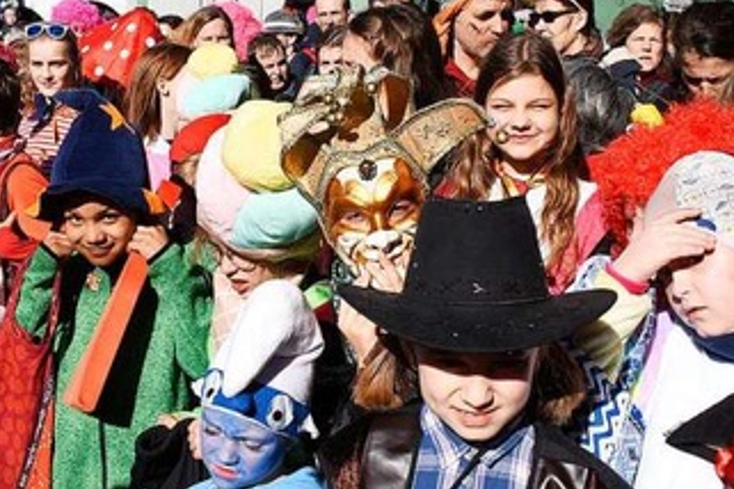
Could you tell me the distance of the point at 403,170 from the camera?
9.48 ft

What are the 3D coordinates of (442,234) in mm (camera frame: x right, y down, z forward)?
(145, -21, 2409)

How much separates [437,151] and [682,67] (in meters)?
2.40

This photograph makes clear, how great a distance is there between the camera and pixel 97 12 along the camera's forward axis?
8.12m

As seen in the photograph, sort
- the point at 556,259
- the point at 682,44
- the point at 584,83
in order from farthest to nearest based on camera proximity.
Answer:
the point at 682,44, the point at 584,83, the point at 556,259

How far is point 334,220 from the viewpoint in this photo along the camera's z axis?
2.91m

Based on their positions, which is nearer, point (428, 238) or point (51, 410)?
point (428, 238)

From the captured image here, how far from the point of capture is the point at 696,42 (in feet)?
16.3

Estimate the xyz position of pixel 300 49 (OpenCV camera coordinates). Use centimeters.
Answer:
(-44, -130, 805)

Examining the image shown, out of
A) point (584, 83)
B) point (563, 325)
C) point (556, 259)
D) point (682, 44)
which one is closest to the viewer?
point (563, 325)

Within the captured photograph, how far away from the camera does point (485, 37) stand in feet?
16.5

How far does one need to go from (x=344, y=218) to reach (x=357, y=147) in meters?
0.19

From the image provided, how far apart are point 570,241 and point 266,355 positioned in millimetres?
932

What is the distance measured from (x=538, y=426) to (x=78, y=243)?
1.59 meters

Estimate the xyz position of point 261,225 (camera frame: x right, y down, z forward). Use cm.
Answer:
(-27, -5, 307)

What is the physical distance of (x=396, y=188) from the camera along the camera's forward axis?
113 inches

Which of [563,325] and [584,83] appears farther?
[584,83]

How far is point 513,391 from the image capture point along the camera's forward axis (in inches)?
91.5

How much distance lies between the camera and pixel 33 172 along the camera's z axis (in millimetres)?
4235

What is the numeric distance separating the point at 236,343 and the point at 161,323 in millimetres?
746

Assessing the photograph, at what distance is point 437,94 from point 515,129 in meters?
1.27

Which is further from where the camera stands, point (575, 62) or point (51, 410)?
point (575, 62)

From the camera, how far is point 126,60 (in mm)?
6484
